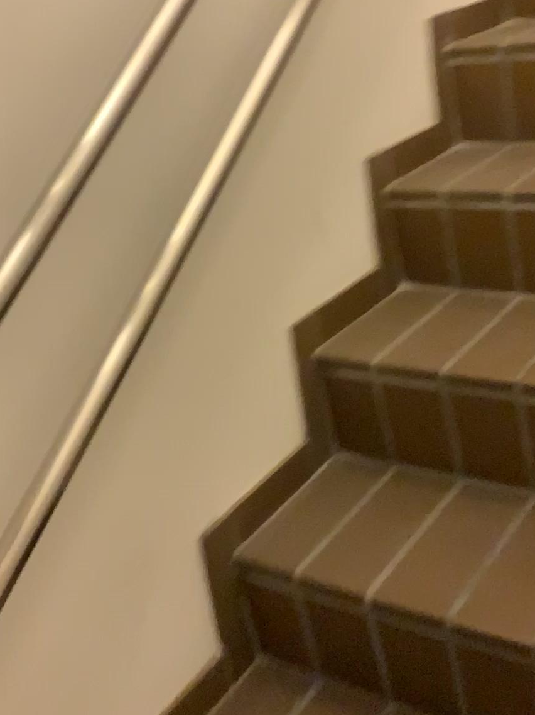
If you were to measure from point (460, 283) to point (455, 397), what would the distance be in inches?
12.0

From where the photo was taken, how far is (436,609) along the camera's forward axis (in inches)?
49.0

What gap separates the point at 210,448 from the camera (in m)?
1.37

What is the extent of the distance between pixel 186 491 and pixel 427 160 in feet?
2.53

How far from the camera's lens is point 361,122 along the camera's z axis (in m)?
1.60

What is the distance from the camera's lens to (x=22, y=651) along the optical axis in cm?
112

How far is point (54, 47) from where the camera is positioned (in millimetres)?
1045

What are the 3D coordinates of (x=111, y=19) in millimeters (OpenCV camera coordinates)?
(-175, -379, 1106)

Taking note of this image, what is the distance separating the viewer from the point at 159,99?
120 cm

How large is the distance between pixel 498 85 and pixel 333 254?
510 millimetres

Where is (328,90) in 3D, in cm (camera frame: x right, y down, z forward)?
(9, -40, 151)

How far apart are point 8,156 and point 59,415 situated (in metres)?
0.29

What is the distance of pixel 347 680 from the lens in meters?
1.41

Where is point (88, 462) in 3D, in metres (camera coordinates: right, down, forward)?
(-0.21, 0.12, 1.17)

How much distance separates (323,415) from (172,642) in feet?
1.36

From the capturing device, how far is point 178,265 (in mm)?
1167

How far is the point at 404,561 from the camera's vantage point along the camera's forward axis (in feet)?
4.35
